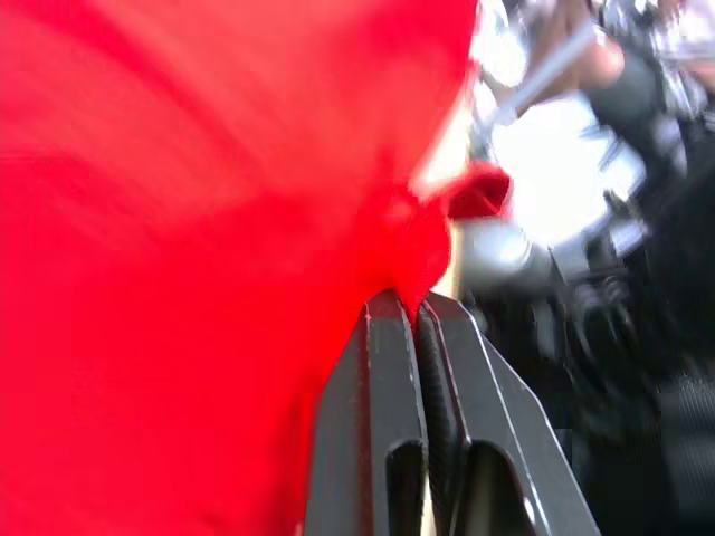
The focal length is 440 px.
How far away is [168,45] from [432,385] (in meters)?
0.15

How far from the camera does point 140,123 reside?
0.462 feet

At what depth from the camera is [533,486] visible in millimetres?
54

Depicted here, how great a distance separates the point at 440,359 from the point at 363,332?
0.043 feet

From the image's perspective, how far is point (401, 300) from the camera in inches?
3.16

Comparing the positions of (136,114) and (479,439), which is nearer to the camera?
(479,439)

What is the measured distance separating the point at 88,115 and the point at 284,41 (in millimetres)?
78

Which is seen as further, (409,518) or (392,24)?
(392,24)

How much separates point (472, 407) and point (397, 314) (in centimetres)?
2.0

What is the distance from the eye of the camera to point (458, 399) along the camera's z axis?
0.06 metres

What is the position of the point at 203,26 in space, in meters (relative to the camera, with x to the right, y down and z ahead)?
(-0.057, -0.090, 0.163)

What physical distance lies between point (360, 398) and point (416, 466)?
12mm

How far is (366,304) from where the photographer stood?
7.9cm

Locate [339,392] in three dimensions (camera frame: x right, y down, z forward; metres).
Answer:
(-0.003, 0.018, 0.064)

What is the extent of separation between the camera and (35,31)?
149 mm

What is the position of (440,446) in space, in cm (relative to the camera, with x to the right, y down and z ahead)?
(1.2, 2.5, 6.2)

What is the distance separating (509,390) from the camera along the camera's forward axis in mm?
65

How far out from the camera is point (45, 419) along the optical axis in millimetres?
118

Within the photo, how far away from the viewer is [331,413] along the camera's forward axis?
61 mm

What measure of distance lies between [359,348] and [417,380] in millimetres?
10

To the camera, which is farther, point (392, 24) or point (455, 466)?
point (392, 24)
